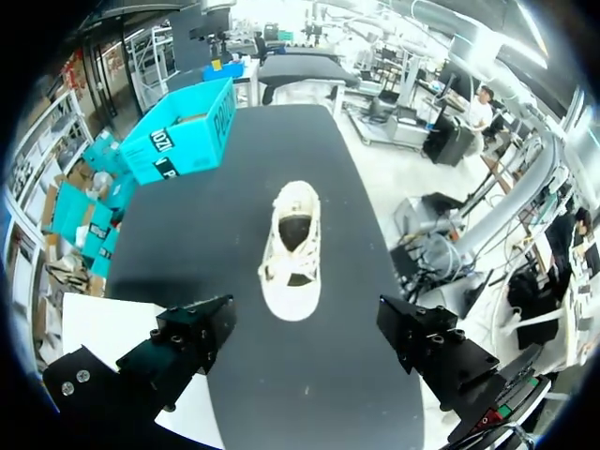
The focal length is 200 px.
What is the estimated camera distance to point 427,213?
3.421 ft

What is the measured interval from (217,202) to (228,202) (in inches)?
1.10

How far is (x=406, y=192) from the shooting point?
1579mm

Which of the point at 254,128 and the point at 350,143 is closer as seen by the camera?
the point at 254,128

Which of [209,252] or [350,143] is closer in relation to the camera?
[209,252]

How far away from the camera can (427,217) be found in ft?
3.374

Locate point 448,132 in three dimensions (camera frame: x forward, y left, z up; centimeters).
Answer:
(151.4, -153.2, 104.8)

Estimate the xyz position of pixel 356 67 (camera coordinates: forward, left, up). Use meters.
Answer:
(2.781, -0.999, 3.181)

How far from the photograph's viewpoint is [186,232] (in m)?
0.378

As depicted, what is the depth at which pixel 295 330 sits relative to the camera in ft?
0.995

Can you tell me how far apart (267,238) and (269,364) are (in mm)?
237

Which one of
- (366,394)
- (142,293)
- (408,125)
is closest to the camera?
(366,394)

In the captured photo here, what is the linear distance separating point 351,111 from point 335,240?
95.56 inches

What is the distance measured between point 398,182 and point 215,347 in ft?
6.118

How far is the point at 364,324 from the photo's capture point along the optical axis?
0.316 meters

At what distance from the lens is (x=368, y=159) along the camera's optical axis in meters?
1.746

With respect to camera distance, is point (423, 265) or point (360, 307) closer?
point (360, 307)

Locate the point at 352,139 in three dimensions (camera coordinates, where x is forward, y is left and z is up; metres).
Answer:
(1.913, -0.507, 0.973)

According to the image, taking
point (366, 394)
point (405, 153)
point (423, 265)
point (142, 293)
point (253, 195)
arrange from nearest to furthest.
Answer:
point (366, 394)
point (142, 293)
point (253, 195)
point (423, 265)
point (405, 153)

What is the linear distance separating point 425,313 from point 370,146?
212.0 cm

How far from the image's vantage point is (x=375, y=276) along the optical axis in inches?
14.49

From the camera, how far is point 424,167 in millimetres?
1837

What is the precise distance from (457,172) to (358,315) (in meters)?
2.653
